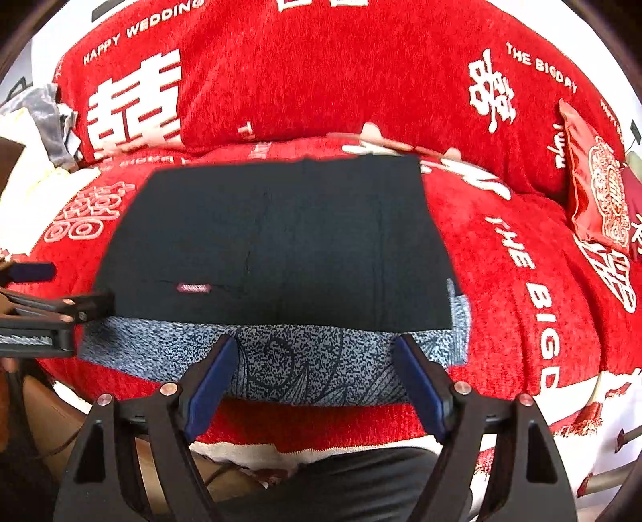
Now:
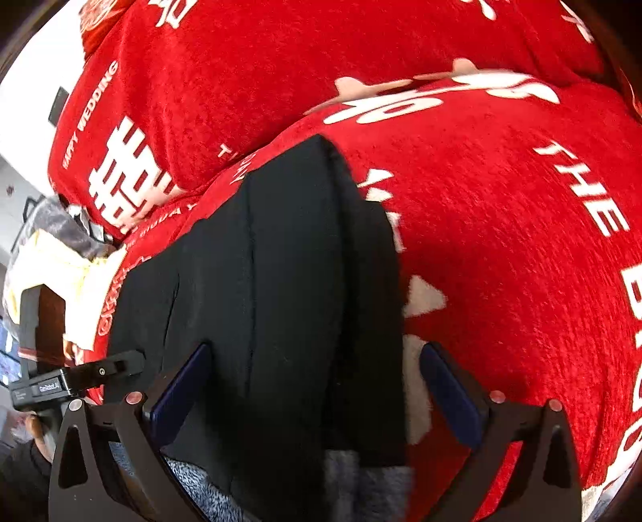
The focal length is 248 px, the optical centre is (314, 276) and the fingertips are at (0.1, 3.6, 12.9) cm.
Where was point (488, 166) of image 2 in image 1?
[457, 215]
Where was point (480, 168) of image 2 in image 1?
[452, 215]
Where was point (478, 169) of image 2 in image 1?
[451, 215]
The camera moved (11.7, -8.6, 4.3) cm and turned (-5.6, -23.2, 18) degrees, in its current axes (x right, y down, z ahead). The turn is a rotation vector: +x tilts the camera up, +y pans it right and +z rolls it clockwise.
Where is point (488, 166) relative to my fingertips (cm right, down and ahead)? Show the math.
In image 1: (457, 215)
Lens distortion: significant, but it mostly cancels in the depth
With the camera's turn undone = (457, 215) rotated by (5.6, 23.2, -18) degrees = (606, 74)
Shift in x = 606 - 488 = 118 px
Pixels from centre = 606 - 314 = 292 px
Depth = (focal length * move right - pixels from centre * move ahead) / shift = (248 * 11.7 - 292 * 4.3) / 118 = (2901.6 - 1255.6) / 118 = 1646 / 118 = 13.9 cm
Right of the camera ~ 13.2 cm
Down from the camera ~ -8.3 cm
Offset = (right, down, depth) - fingertips = (13.2, -8.3, 13.9) - (0.1, 3.6, 12.9) = (13.1, -11.9, 1.0) cm
Between the fingers? no
